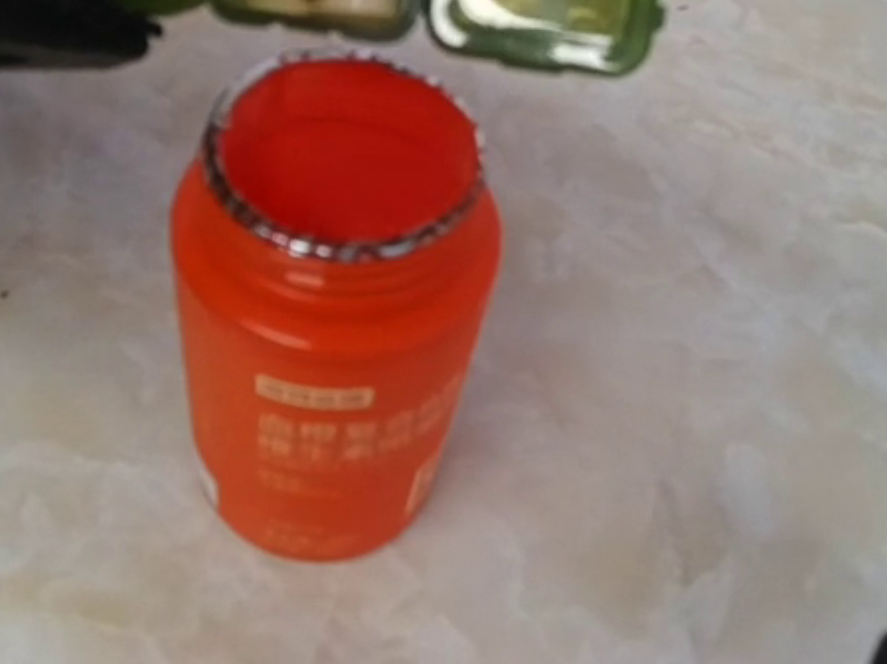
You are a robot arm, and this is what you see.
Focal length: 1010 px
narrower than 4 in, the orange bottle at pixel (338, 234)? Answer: yes
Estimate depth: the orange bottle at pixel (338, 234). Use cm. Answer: 13.7 cm, roughly.
